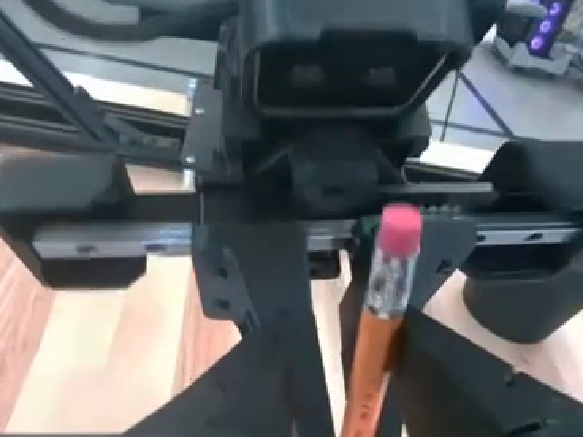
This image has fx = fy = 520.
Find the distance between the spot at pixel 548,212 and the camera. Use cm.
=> 16.6
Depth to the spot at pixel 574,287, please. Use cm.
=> 38.8
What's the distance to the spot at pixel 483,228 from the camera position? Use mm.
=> 169
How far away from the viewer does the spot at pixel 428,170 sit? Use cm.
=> 64.3
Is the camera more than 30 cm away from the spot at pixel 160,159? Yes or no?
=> yes
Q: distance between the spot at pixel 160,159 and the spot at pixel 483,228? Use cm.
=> 41.5
